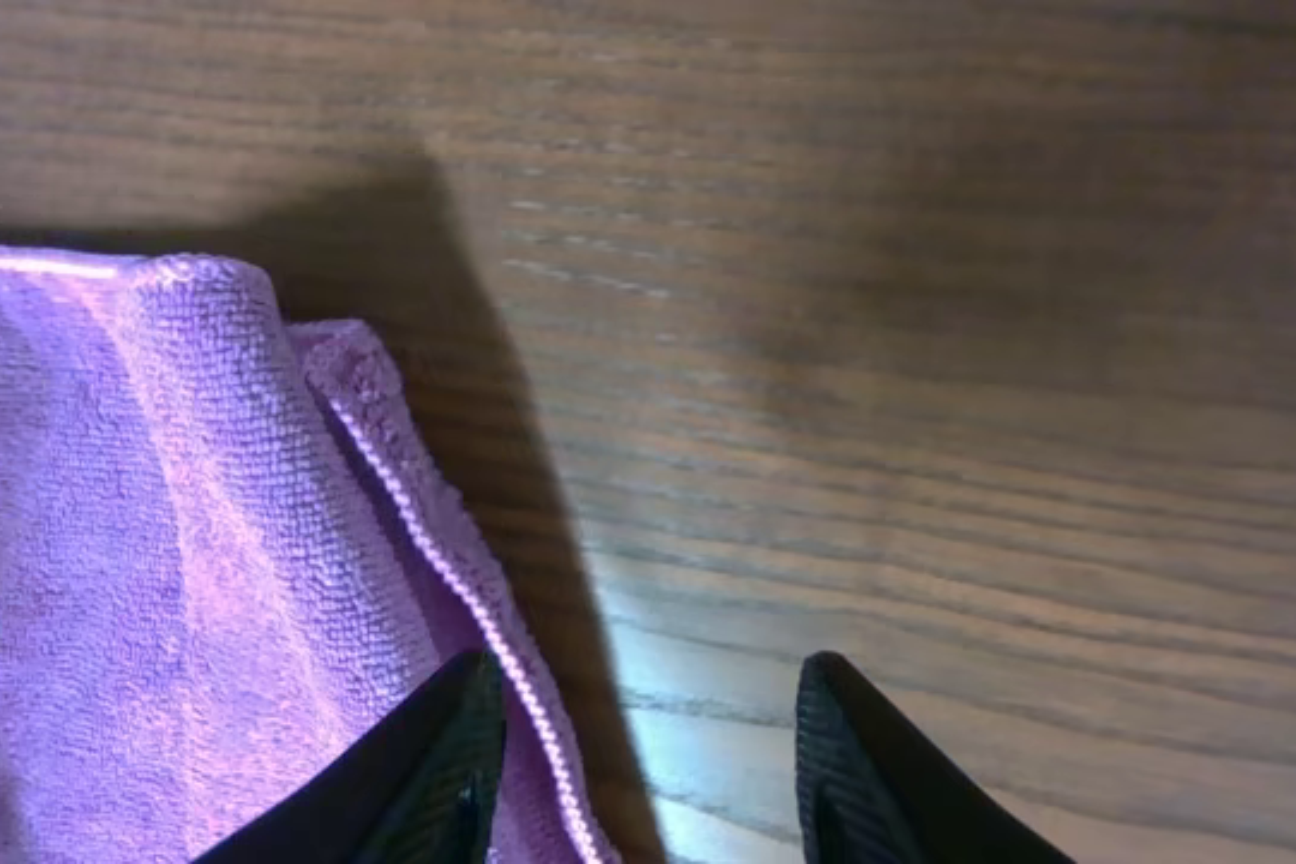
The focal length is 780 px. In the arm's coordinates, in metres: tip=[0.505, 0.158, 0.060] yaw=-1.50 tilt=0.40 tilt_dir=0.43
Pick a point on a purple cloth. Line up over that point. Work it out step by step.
Purple cloth: pixel (193, 572)
Spot straight below the gripper: (697, 578)
Offset right in the image: about -0.117 m
Offset up in the image: about -0.005 m
Image right, in the arm's axes = (cos(yaw), sin(yaw)) = (cos(-1.50), sin(-1.50)) = (0.071, -0.997)
Image up, in the arm's axes = (-sin(yaw), cos(yaw)) = (0.997, 0.071)
Move = offset right * image right + offset up * image up = -0.117 * (0.071, -0.997) + (-0.005) * (0.997, 0.071) = (-0.013, 0.116) m
Target = tip + move = (0.505, 0.158) + (-0.013, 0.116) = (0.492, 0.274) m
Length of the move = sqrt((-0.013)^2 + 0.116^2) = 0.117 m
Lined up already (within 0.02 m)? 0.117 >= 0.02, so no
